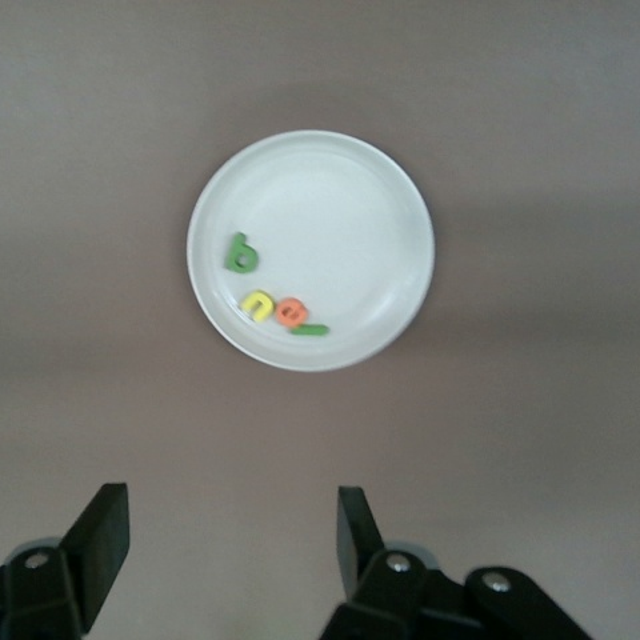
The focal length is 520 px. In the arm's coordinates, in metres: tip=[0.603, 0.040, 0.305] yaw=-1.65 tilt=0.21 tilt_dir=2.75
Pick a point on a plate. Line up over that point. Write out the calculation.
Plate: at (312, 247)
Where the gripper would land: (276, 283)
Offset right in the image ≈ 0.031 m
Offset up in the image ≈ 0.032 m
Image right, in the arm's axes = (cos(yaw), sin(yaw)) = (cos(-1.65), sin(-1.65)) = (-0.079, -0.997)
Image up, in the arm's axes = (-sin(yaw), cos(yaw)) = (0.997, -0.079)
Move = offset right × image right + offset up × image up = 0.031 × (-0.079, -0.997) + 0.032 × (0.997, -0.079) = (0.029, -0.033) m
New position = tip + move = (0.603, 0.040) + (0.029, -0.033) = (0.632, 0.007) m
Length of the move = √(0.029² + (-0.033)²) = 0.044 m
Already lined up (within 0.02 m)? 0.044 ≥ 0.02, so no
